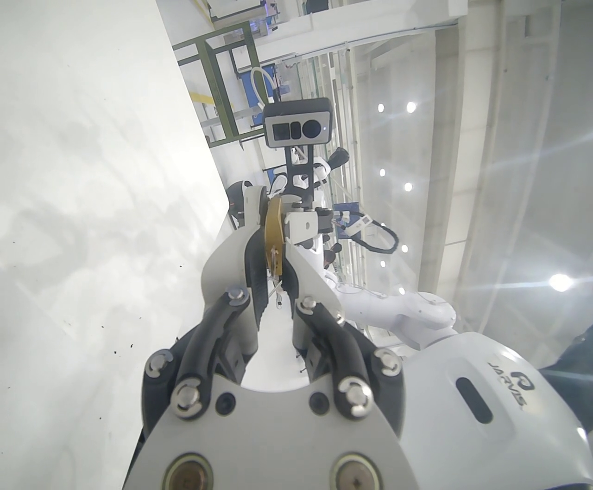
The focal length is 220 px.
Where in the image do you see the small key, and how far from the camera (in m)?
[276,266], 0.125 m

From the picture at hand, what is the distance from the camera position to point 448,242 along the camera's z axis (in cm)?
431.5

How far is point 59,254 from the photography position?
0.174 m

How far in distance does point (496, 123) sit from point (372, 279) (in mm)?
3849

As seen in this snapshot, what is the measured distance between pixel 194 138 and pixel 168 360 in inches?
22.61

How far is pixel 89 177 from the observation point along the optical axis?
0.722 ft

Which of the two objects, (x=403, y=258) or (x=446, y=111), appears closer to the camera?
(x=446, y=111)

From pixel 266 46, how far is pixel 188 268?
17.087 feet

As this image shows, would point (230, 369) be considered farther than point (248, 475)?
Yes

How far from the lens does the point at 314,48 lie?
386.2cm

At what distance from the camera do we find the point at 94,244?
0.211 meters

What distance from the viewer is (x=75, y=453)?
145 millimetres

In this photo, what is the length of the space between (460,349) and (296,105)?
0.470 meters

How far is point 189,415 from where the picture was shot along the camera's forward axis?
5.5 centimetres

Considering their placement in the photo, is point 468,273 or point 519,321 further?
point 468,273

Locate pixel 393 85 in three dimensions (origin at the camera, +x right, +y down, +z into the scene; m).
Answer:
(2.215, -3.182, 4.174)

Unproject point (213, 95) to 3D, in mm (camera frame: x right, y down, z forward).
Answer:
(-482, -1078, 1539)

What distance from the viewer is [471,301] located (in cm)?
438.3

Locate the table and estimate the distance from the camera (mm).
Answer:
[93, 185], 223 mm
